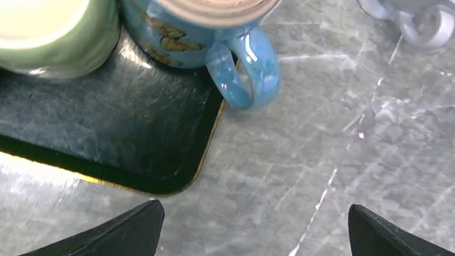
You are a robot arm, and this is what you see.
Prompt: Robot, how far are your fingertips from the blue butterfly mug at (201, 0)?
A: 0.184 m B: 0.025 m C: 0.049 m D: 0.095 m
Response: D: 0.095 m

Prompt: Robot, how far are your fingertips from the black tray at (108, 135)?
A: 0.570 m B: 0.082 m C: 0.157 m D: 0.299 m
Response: C: 0.157 m

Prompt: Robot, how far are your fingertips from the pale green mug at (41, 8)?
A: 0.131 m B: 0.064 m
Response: A: 0.131 m

